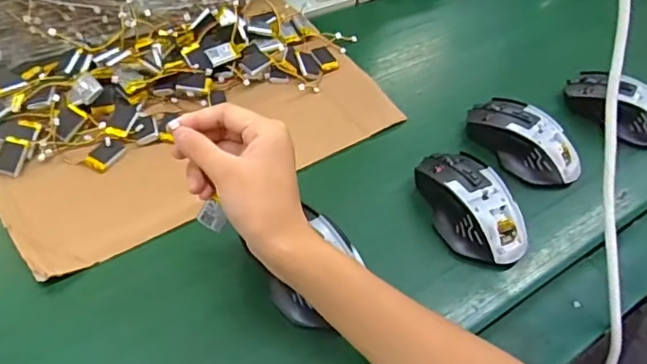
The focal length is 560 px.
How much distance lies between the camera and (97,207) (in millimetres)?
457

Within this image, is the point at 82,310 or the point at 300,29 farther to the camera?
the point at 300,29

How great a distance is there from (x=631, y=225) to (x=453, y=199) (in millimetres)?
177

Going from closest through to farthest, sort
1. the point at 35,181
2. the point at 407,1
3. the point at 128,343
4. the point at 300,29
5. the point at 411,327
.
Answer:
1. the point at 411,327
2. the point at 128,343
3. the point at 35,181
4. the point at 300,29
5. the point at 407,1

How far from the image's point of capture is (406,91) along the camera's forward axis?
0.611m

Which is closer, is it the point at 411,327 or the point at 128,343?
the point at 411,327

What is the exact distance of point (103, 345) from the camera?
0.408 meters

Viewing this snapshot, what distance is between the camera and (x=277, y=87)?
57.6 centimetres

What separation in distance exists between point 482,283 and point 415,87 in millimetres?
247

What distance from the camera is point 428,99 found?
602mm

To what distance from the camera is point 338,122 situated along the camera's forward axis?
1.807 ft

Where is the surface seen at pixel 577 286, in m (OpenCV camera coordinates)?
(0.205, 0.084, 0.449)

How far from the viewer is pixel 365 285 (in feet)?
1.127

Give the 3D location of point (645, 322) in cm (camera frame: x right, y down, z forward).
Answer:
(29.5, 12.8, 51.0)

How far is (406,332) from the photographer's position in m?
0.336

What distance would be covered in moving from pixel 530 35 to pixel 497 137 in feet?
1.247

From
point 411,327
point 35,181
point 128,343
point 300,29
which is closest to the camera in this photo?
point 411,327

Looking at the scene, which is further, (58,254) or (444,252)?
(444,252)

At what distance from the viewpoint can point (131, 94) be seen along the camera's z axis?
516 millimetres

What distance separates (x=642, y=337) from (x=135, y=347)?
0.451m

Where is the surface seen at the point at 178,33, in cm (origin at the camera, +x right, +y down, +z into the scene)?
(-15.2, -15.5, 58.1)

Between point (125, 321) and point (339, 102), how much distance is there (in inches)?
11.55

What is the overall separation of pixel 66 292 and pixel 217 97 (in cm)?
23.1
